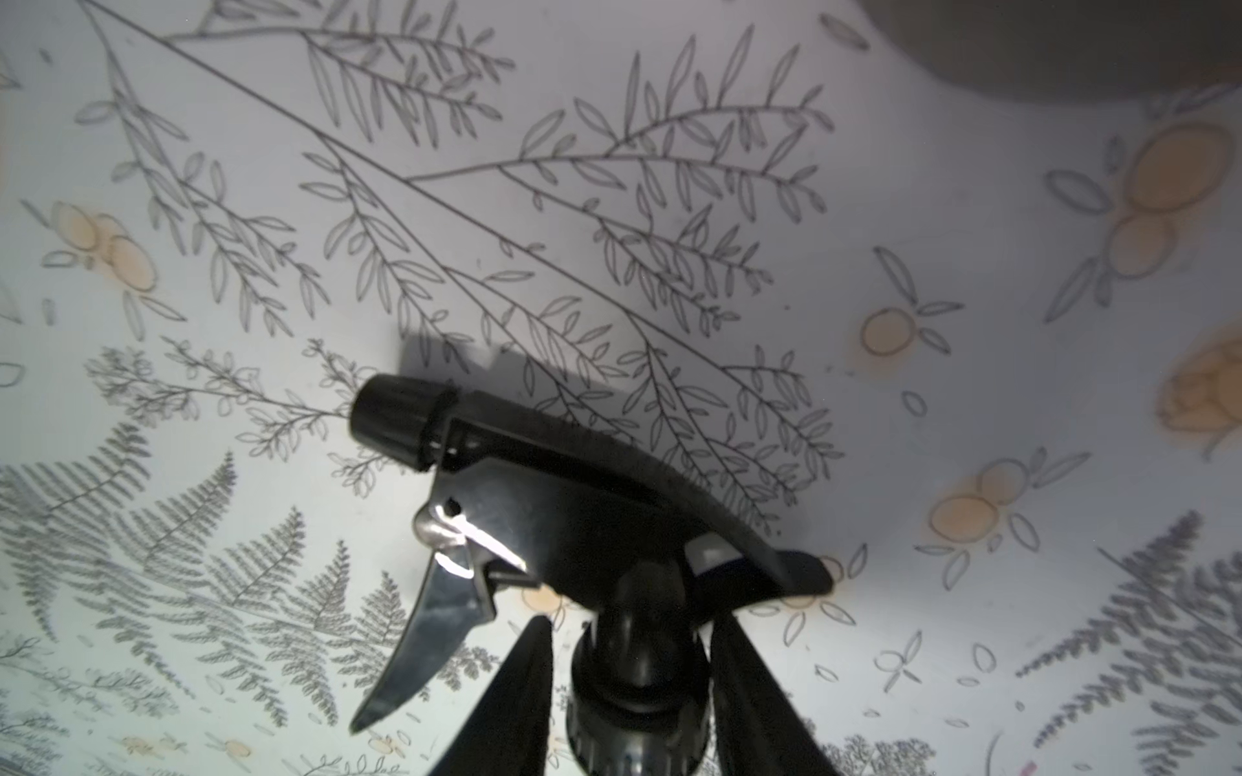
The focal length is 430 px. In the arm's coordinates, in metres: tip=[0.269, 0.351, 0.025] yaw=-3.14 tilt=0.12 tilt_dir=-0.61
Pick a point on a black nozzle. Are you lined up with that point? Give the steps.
Black nozzle: pixel (571, 523)
Where the gripper would land: (634, 596)
Offset right in the picture: about -0.011 m
Offset up in the picture: about 0.031 m
Picture right, in the arm's axes = (cos(yaw), sin(yaw)) = (cos(-3.14), sin(-3.14)) = (-1.000, -0.002)
Picture up, in the arm's axes = (-sin(yaw), cos(yaw)) = (0.002, -1.000)
Move = offset right * picture right + offset up * picture up = -0.011 * (-1.000, -0.002) + 0.031 * (0.002, -1.000) = (0.011, -0.031) m
Goal = tip + move = (0.269, 0.351) + (0.011, -0.031) = (0.280, 0.320) m
Distance to move = sqrt(0.011^2 + (-0.031)^2) = 0.033 m
Lined up (within 0.02 m)? 0.033 >= 0.02, so no
